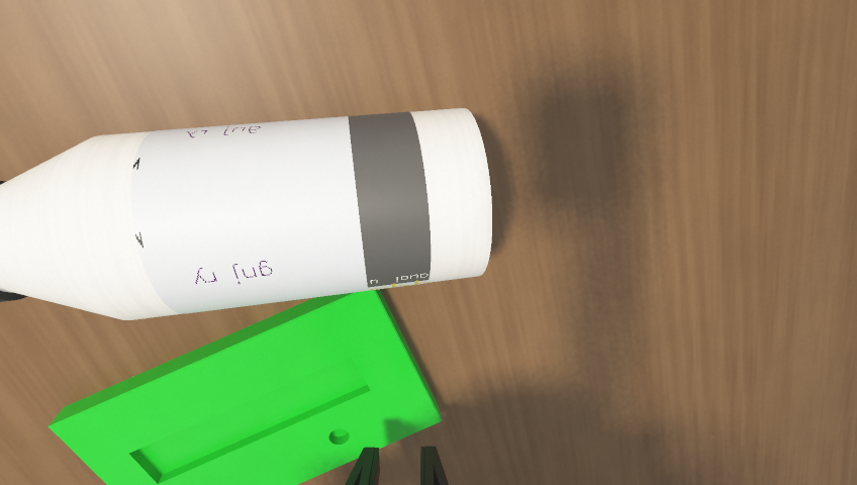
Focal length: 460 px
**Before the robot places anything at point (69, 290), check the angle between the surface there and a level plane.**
Roughly 29 degrees

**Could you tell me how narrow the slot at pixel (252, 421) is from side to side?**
Roughly 17 mm

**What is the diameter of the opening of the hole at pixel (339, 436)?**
Roughly 7 mm

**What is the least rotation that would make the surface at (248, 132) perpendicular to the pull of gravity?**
Roughly 74 degrees

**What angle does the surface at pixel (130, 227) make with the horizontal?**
Roughly 18 degrees

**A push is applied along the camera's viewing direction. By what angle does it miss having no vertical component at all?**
Roughly 67 degrees

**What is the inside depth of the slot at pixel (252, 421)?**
Roughly 4 mm

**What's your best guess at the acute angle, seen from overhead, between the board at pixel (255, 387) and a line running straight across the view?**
Roughly 22 degrees

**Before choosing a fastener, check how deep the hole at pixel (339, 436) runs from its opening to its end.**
Roughly 4 mm

